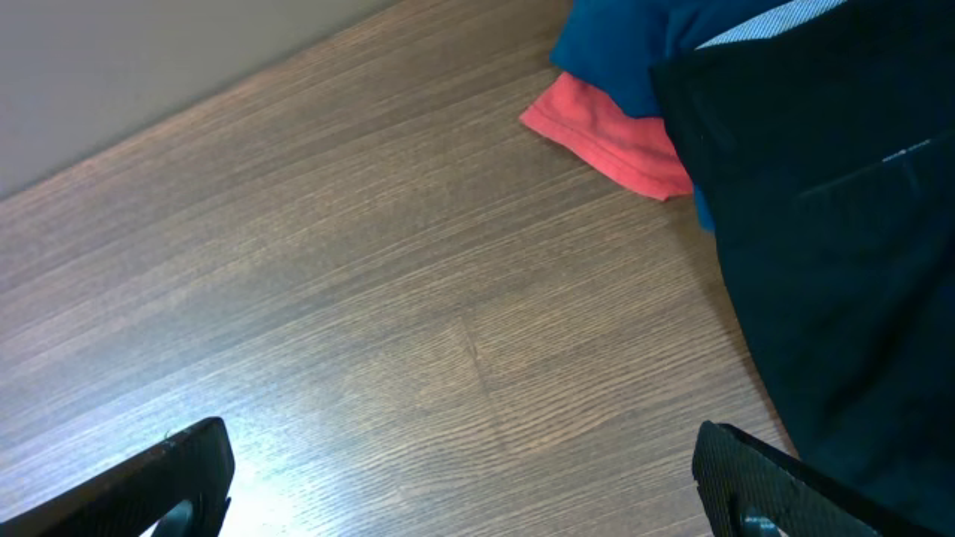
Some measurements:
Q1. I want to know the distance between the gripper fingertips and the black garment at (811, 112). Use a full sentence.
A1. From the end effector fingertips to the black garment at (811, 112) it is 30.3cm.

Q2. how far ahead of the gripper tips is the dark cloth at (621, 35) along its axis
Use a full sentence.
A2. For the fingertips to be even with the dark cloth at (621, 35), the arm must advance 30.5cm.

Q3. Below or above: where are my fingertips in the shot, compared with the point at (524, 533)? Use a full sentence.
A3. In the shot, the fingertips are above the point at (524, 533).

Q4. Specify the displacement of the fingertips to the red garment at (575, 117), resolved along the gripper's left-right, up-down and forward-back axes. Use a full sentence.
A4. The move that takes the tool tip to the red garment at (575, 117), in its own frame, is 7.4cm to the right, 2.3cm up and 30.6cm forward.

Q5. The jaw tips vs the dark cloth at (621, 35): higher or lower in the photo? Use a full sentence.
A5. In the photo, the jaw tips appear lower than the dark cloth at (621, 35).

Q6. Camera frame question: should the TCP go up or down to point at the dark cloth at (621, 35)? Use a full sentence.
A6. To face the dark cloth at (621, 35) head-on, the arm should shift in its camera frame up.

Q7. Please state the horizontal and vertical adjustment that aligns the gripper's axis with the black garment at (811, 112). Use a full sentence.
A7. Aligning the claw with the black garment at (811, 112) in the end effector's frame takes 19.8cm to the right and 3.7cm up.

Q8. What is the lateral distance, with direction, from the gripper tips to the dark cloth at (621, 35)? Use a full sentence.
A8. Laterally, the dark cloth at (621, 35) lies away from the gripper tips by 10.2cm to the right.

